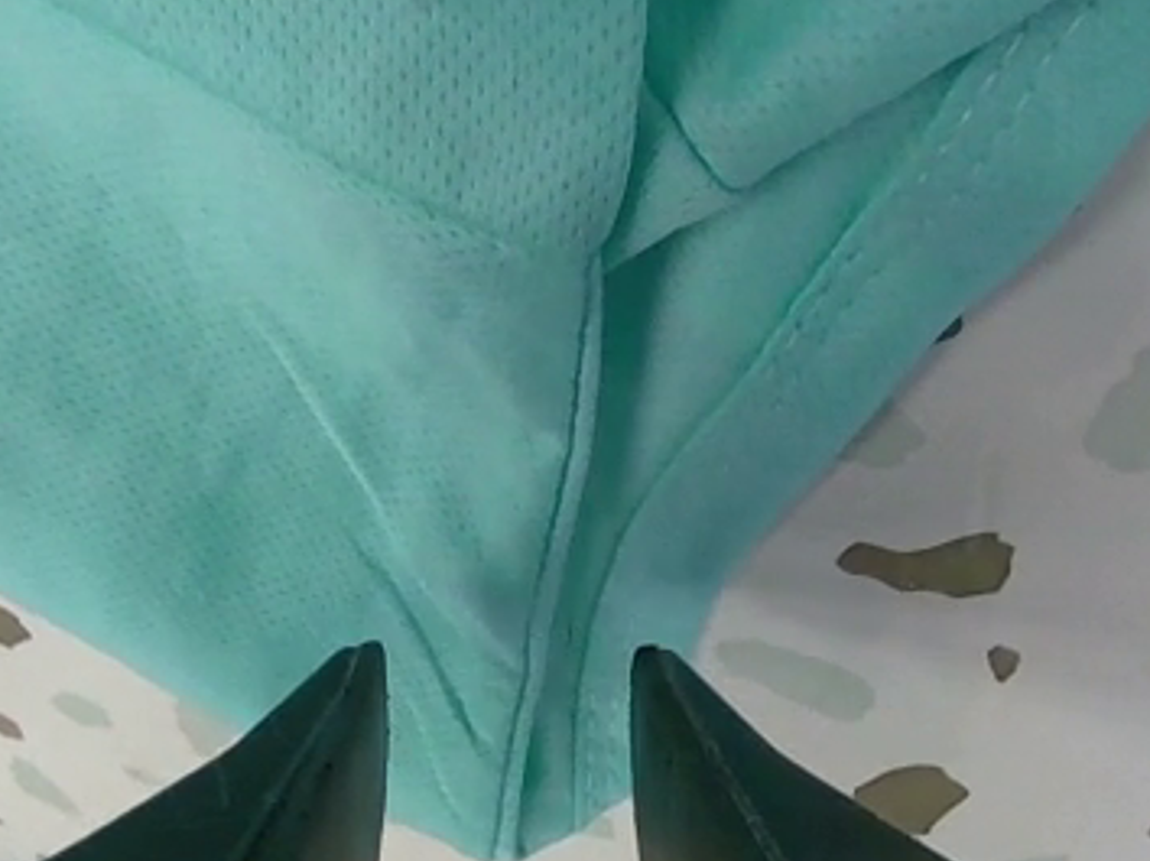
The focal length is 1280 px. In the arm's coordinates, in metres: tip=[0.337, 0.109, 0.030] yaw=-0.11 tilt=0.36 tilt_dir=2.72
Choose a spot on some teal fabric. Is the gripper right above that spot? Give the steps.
Teal fabric: pixel (329, 183)
Where the gripper would land: (514, 652)
Error right in the picture ~ -0.018 m
Error up in the picture ~ 0.058 m
Picture right, in the arm's axes = (cos(yaw), sin(yaw)) = (cos(-0.11), sin(-0.11)) = (0.994, -0.110)
Picture up, in the arm's axes = (-sin(yaw), cos(yaw)) = (0.110, 0.994)
Move = error right * picture right + error up * picture up = -0.018 * (0.994, -0.110) + 0.058 * (0.110, 0.994) = (-0.012, 0.060) m
New position = tip + move = (0.337, 0.109) + (-0.012, 0.060) = (0.325, 0.169) m
Length of the move = sqrt((-0.012)**2 + 0.060**2) = 0.061 m
Lined up (within 0.02 m)? 0.061 >= 0.02, so no
